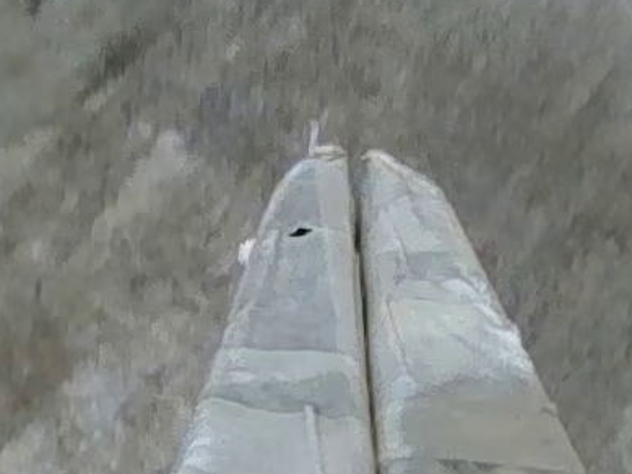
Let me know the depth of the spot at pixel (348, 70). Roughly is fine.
86 centimetres.
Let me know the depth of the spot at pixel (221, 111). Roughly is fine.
82 centimetres.
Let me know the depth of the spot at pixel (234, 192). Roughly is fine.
79 centimetres.
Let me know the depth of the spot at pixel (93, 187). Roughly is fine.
78 centimetres.
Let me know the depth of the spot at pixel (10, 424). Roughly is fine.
69 centimetres.
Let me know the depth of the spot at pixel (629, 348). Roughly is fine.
78 centimetres.
